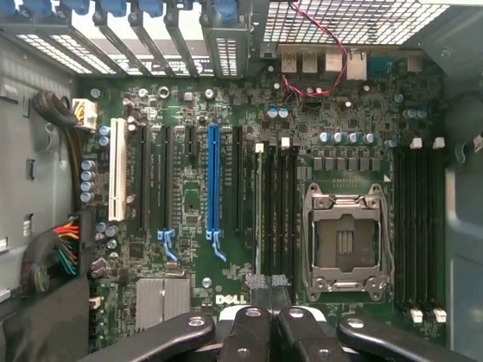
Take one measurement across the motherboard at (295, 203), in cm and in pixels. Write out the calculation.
Real size ≈ 31.4 cm
Edges: (86, 208), (440, 201)
Size in the image = √((440 − 86)² + (208 − 201)²) = 354 px
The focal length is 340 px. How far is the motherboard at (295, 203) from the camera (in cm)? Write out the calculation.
Distance = focal length × real size / size in the image = 340 × 31.4 / 354 = 30.2 cm
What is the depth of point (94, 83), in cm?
30.0
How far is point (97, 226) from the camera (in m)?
0.287
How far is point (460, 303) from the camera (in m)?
0.283
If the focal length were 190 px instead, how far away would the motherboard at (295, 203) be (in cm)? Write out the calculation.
Distance = focal length × real size / size in the image = 190 × 31.4 / 354 = 16.9 cm
